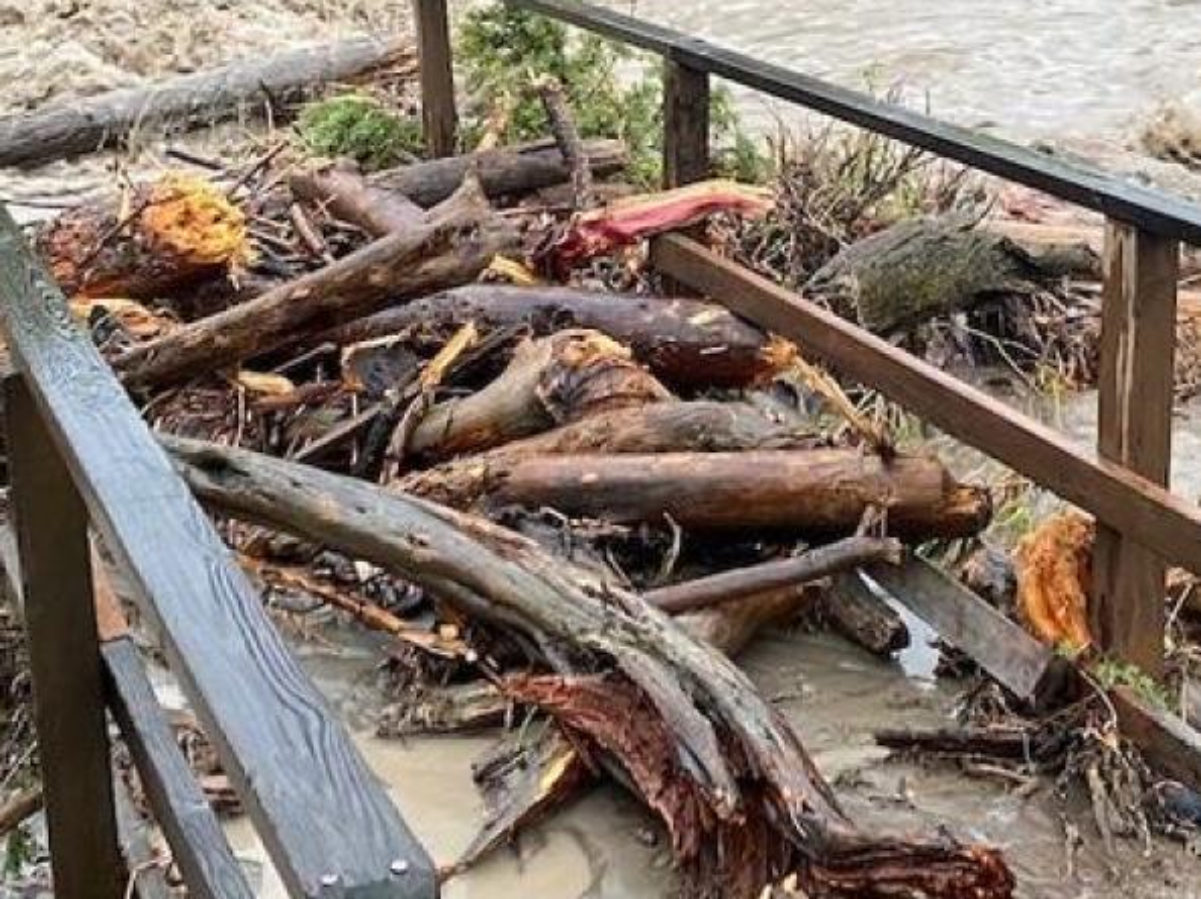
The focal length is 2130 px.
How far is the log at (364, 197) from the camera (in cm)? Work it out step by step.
Edges: (292, 169), (411, 227)
Real size ≈ 36.3 cm
Size in the image = √((411 - 292)² + (227 - 169)²) = 132 px
Distance from the camera = focal length · real size / size in the image = 2130 · 36.3 / 132 = 585.8 cm
